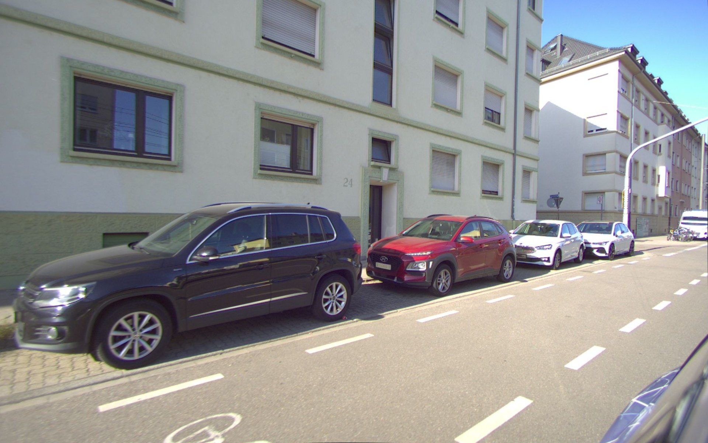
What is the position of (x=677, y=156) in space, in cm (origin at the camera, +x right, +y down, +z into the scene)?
(4032, -718, 4489)

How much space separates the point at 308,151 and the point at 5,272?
6.99 metres

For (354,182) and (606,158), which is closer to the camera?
(354,182)

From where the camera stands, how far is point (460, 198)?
1476 cm

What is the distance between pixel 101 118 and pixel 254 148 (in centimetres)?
601

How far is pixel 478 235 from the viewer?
8.31m

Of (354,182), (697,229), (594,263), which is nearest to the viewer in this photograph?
(354,182)

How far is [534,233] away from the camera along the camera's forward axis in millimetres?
11558

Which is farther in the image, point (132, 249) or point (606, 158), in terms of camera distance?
point (606, 158)

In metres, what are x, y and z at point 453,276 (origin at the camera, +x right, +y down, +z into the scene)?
(2.12, 1.15, 7.45)

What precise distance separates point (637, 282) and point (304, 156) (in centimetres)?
906

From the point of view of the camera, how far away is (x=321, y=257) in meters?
5.23

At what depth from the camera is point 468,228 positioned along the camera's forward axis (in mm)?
7993

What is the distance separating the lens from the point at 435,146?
1366 centimetres

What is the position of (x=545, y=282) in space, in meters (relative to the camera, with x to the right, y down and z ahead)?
(4.61, 1.48, 8.60)

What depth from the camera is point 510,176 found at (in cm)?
1739

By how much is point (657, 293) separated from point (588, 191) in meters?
27.3

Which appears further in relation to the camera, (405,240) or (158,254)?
(405,240)

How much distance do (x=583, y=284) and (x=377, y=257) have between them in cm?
497

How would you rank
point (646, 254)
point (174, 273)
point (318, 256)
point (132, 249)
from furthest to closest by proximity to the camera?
point (646, 254), point (318, 256), point (132, 249), point (174, 273)

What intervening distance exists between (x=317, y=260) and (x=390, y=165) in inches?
293

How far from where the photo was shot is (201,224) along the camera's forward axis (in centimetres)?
443

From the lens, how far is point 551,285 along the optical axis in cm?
831
